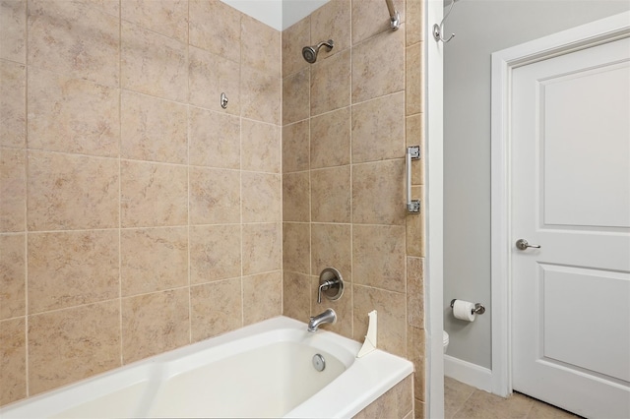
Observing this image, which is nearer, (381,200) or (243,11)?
(381,200)

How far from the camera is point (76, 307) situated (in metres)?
1.12

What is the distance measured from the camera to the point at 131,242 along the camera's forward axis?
1235 millimetres

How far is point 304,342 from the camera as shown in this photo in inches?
58.5

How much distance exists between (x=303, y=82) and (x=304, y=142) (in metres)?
0.31

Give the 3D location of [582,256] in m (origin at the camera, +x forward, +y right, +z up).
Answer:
(1.68, 1.41, -0.25)

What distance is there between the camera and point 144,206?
127 centimetres

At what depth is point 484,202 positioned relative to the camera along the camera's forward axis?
194 centimetres

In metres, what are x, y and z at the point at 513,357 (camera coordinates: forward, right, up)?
(1.92, 1.20, -0.89)

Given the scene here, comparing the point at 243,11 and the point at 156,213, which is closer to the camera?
the point at 156,213

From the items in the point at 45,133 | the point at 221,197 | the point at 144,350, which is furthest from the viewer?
the point at 221,197

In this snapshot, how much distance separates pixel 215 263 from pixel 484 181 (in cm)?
162

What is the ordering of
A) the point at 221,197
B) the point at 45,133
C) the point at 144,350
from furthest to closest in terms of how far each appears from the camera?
the point at 221,197, the point at 144,350, the point at 45,133

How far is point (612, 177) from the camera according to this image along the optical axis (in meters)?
1.58

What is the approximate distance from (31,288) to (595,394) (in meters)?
2.57

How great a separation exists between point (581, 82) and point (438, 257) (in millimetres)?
1315

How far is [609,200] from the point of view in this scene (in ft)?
5.22

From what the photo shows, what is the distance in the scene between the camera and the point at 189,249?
4.57 ft

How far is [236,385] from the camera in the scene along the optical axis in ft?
4.56

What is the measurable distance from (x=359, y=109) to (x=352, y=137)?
4.7 inches

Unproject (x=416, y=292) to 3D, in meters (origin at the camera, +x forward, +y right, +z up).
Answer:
(1.22, 0.39, -0.32)

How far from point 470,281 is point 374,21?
5.24 ft
